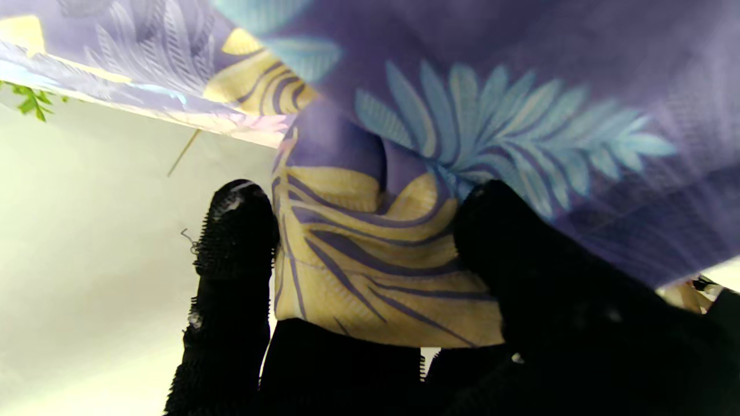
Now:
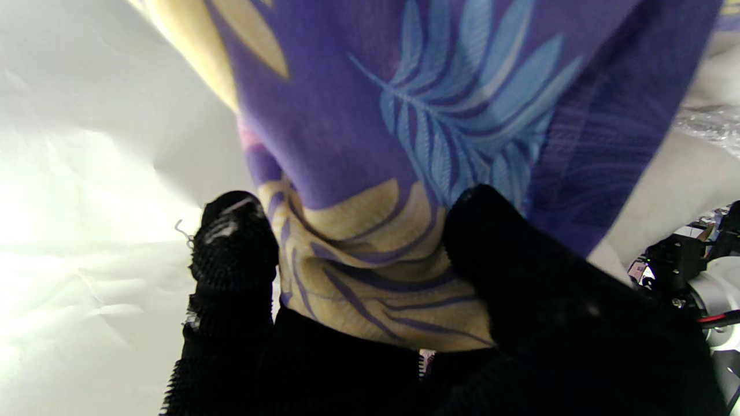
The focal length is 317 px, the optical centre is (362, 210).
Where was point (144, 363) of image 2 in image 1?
out of view
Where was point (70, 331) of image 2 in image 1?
out of view
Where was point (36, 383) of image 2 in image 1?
out of view
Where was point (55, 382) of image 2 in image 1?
out of view
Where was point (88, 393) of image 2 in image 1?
out of view
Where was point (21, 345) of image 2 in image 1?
out of view
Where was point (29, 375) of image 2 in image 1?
out of view
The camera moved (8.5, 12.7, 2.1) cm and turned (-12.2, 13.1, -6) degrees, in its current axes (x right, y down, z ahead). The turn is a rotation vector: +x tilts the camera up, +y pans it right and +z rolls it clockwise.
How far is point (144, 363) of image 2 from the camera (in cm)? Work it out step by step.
In image 1: out of view, so can't triangulate
Depth by eye ~ 63.4 cm
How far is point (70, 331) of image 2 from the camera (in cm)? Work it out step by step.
In image 1: out of view, so can't triangulate
Depth by eye ~ 53.5 cm
